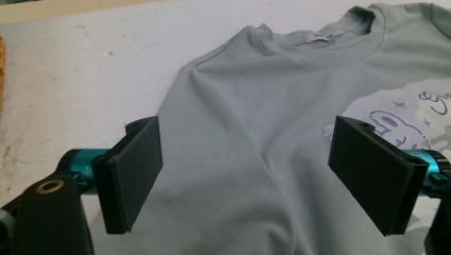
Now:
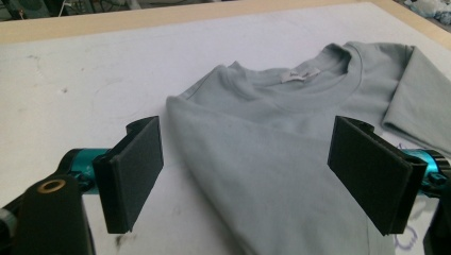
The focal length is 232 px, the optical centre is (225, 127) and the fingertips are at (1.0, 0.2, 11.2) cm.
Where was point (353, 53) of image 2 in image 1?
[377, 13]
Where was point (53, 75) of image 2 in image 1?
[99, 41]
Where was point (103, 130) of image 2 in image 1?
[147, 84]
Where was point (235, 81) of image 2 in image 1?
[262, 40]
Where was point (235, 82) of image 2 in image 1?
[262, 41]
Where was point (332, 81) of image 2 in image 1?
[355, 40]
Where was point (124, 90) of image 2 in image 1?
[162, 52]
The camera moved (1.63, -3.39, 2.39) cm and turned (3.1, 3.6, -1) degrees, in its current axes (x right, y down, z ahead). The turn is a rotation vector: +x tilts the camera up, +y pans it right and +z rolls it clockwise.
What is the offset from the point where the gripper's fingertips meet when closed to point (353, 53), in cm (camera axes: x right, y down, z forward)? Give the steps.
In image 1: (377, 13)
Lens distortion: small
With the camera's turn undone = (377, 13) rotated by (-3.1, -3.6, 1) degrees = (355, 34)
Parallax in y = 34 - 53 = -19 px
Pixels from centre = 34 - 127 = -93 px
Depth = (focal length * move down - pixels from centre * move ahead) / parallax = (232 * (-3.39) - (-93) * 2.39) / (-19) = (-786.48 - (-222.27)) / (-19) = -564.21 / (-19) = 29.7 cm
Right of the camera ≈ 16.6 cm
Down from the camera ≈ -9.6 cm
From the fingertips = (right, down, depth) - fingertips = (16.6, -9.6, 29.7) - (1.0, 0.2, 11.2) = (15.6, -9.8, 18.5) cm
Would the fingertips close on that exact spot? no
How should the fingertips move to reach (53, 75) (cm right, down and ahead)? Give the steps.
In image 1: (99, 41)
Lens distortion: small
With the camera's turn undone = (99, 41) rotated by (-3.1, -3.6, 1) degrees = (84, 50)
Parallax in x = 84 - 53 = 31 px
Pixels from centre = 84 - 225 = -141 px
Depth = (focal length * move right - pixels from centre * move ahead) / parallax = (232 * 1.63 - (-141) * 2.39) / 31 = (378.16 - (-336.99)) / 31 = 715.15 / 31 = 23.1 cm
Right of the camera ≈ -17.4 cm
Down from the camera ≈ -5.2 cm
From the fingertips = (right, down, depth) - fingertips = (-17.4, -5.2, 23.1) - (1.0, 0.2, 11.2) = (-18.4, -5.4, 11.9) cm
Would the fingertips close on that exact spot? no
